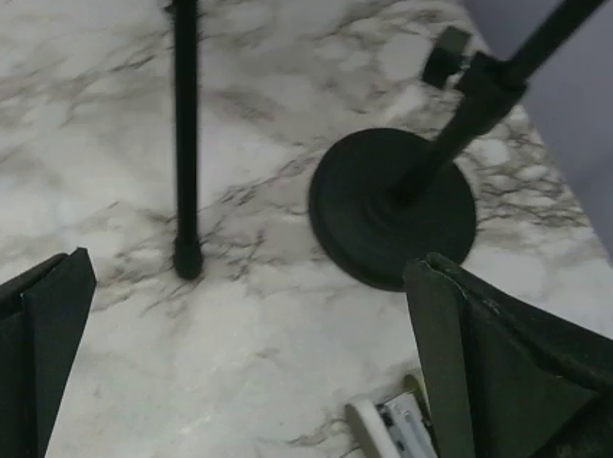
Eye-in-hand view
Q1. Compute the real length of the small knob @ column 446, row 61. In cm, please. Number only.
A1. 2.6

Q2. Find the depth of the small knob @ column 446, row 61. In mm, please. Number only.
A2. 247

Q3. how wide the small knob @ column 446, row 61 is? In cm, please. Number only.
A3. 1.6

